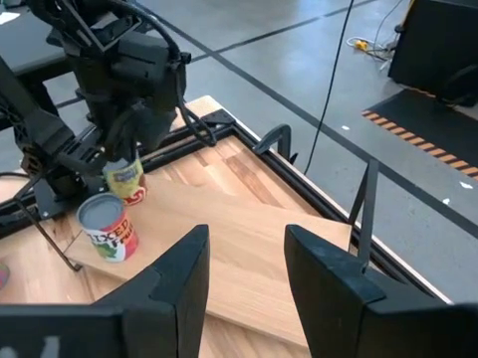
How wide must the gripper open to fit around the can at (102, 218)? The can at (102, 218): about 57 mm.
how long the can at (102, 218) is? around 103 mm
Tell me how far into the scene the can at (102, 218) sits, measured from the camera. About 443 mm.
